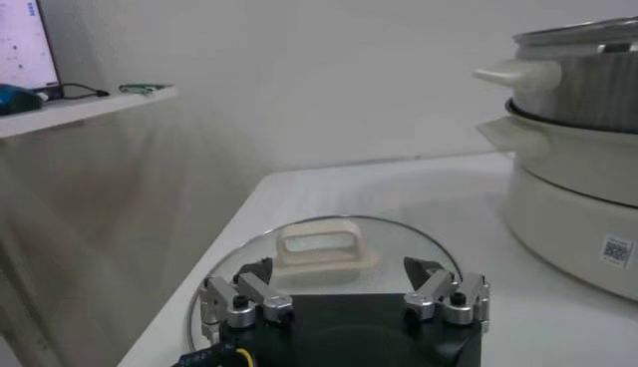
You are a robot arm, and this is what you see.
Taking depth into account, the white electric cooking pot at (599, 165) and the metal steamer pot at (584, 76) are 7 cm apart.
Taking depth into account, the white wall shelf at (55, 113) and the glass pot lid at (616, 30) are 53 cm apart.
